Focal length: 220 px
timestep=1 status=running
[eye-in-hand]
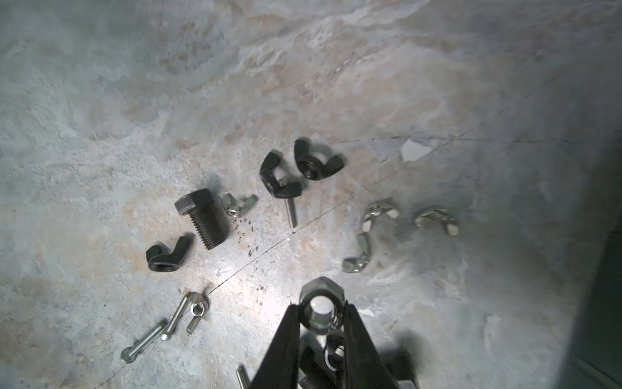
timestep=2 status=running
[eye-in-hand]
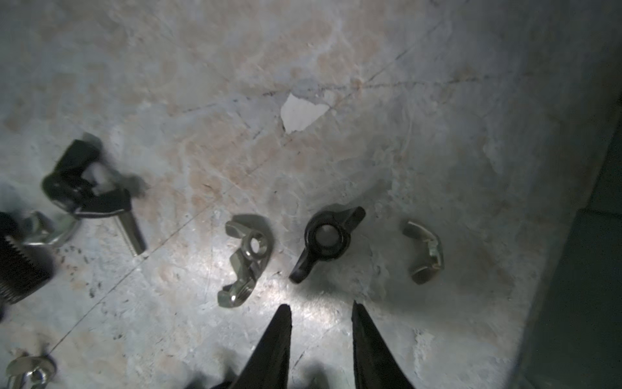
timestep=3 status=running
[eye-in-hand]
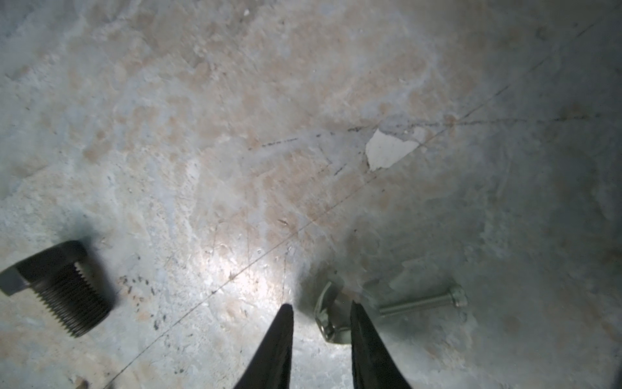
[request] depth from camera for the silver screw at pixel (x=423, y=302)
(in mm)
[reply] about 99 millimeters
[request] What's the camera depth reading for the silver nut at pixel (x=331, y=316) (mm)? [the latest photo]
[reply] about 104 millimeters
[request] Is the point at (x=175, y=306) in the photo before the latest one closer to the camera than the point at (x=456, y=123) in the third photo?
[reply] no
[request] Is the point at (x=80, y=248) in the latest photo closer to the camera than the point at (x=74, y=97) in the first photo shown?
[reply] yes
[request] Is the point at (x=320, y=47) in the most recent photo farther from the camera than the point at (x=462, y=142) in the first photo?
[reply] no
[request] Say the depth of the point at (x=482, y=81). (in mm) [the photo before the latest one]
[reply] about 93 millimeters
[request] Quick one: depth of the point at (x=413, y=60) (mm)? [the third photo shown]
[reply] about 89 millimeters
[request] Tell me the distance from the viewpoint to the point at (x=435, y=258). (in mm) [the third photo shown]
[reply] about 97 millimeters
